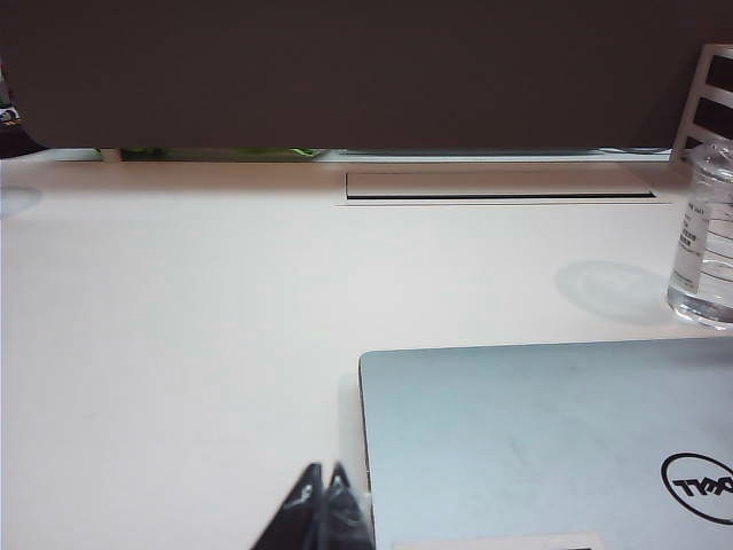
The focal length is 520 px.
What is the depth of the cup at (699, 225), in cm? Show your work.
Real size: about 13.3 cm
Edge pixels: (699, 144), (699, 322)
Size in the image = 322 - 144 = 178 px
Distance = focal length * real size / size in the image = 520 * 13.3 / 178 = 38.9 cm
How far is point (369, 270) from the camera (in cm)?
46.1
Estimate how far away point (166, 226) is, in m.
0.529
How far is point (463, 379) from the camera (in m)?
0.308
